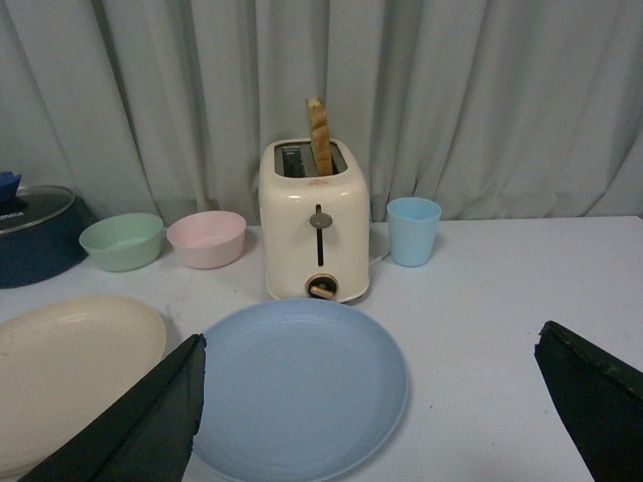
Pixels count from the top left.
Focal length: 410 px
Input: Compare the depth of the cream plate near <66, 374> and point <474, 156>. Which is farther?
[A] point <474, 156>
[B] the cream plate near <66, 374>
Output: [A] point <474, 156>
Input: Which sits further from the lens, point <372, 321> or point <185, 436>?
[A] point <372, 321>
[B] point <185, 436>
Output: [A] point <372, 321>
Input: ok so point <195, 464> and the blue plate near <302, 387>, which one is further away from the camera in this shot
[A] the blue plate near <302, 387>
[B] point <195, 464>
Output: [A] the blue plate near <302, 387>
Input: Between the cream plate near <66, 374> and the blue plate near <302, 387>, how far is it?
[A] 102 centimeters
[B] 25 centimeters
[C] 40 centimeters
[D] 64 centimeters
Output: [B] 25 centimeters
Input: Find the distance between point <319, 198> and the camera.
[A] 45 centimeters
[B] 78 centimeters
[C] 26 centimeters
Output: [A] 45 centimeters
